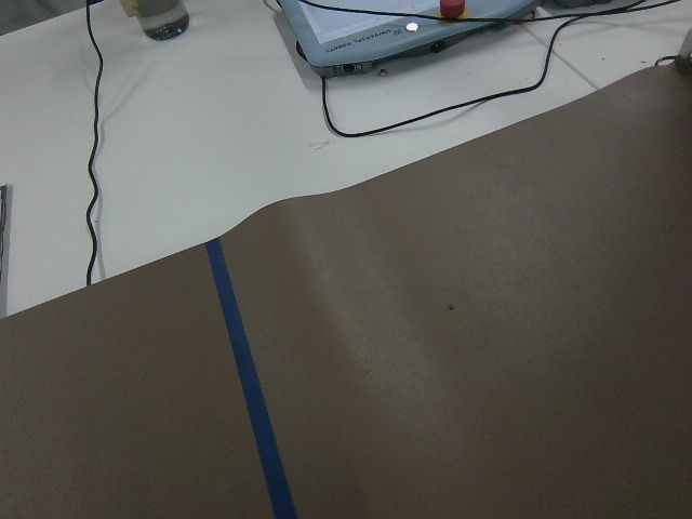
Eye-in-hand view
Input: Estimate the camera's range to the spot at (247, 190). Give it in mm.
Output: around 519mm
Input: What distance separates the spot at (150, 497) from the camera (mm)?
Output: around 253mm
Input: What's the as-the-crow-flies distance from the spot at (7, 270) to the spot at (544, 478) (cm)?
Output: around 52.2cm
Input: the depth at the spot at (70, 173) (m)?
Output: around 0.579m
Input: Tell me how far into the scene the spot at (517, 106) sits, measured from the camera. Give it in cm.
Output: around 53.3cm
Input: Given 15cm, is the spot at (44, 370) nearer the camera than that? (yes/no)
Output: no
